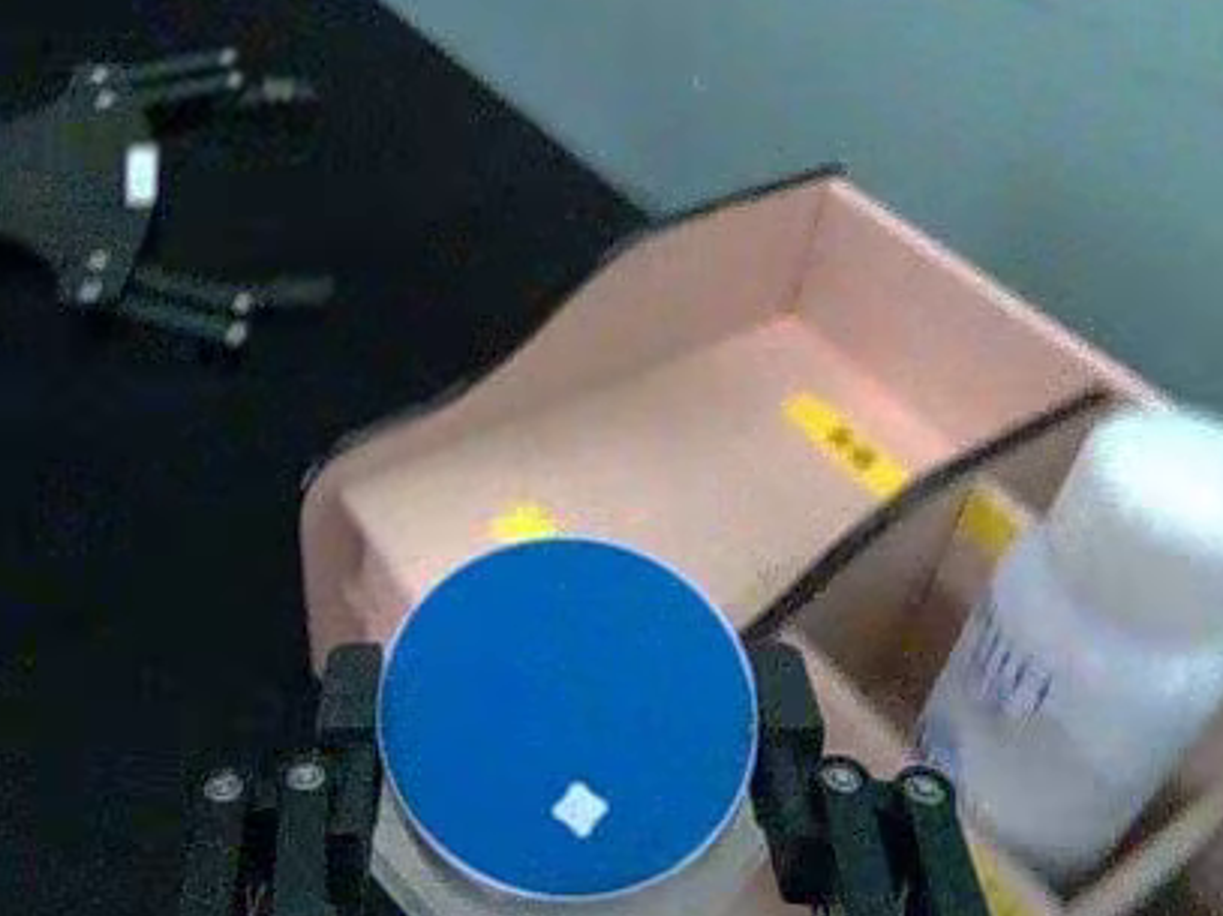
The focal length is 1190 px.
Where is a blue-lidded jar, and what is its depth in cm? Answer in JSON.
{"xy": [569, 716], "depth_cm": 14.8}
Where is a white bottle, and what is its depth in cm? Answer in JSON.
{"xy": [1104, 632], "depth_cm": 20.7}
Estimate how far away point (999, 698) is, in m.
0.226
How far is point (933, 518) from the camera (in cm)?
28.6
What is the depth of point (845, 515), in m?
0.335
